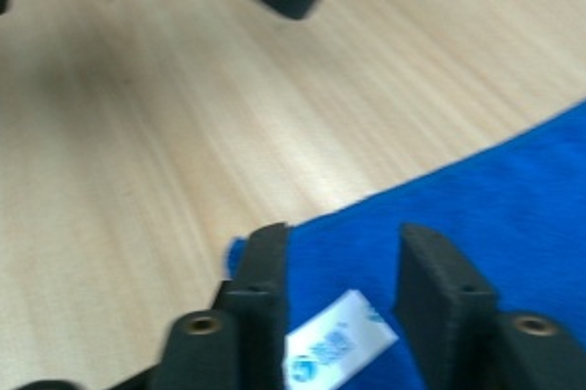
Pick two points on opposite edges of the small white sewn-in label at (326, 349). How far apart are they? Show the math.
Physical size ≈ 2.1 cm
Opposite edges: (305, 323), (349, 377)
Size in the image = √((349 - 305)² + (377 - 323)²) = 70 px
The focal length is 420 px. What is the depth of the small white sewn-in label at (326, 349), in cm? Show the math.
Distance = focal length · physical size / size in the image = 420 · 2.1 / 70 = 12.6 cm
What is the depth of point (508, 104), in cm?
18.5
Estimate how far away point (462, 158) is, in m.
0.17
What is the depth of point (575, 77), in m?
0.19
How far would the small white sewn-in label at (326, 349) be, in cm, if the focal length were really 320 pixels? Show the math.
Distance = focal length · physical size / size in the image = 320 · 2.1 / 70 = 9.6 cm
